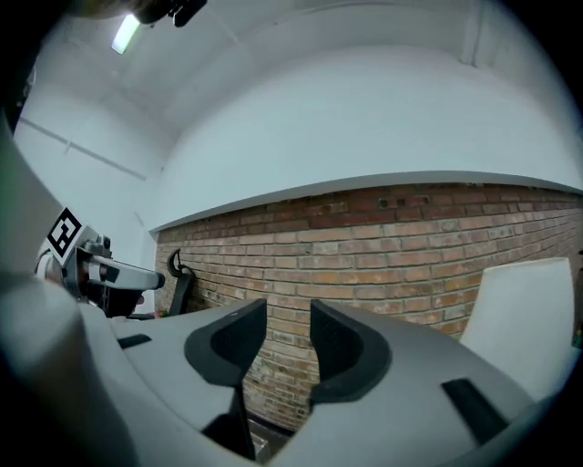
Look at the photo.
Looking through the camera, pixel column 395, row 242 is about 46.6 cm away.
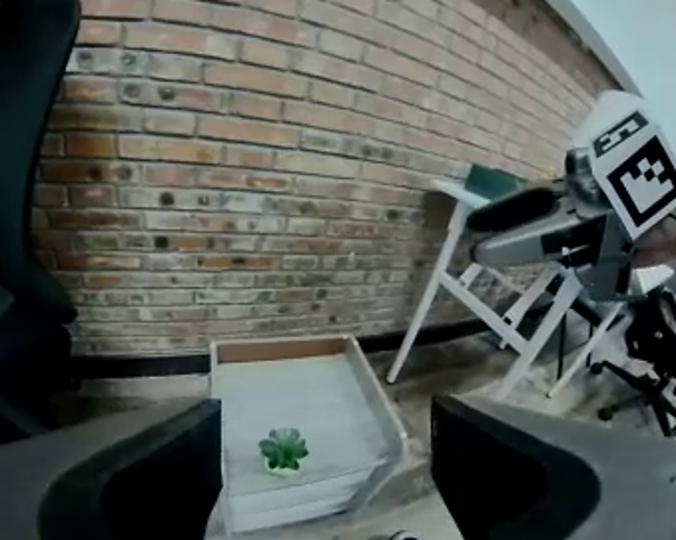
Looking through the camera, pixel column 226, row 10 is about 48.3 cm away.
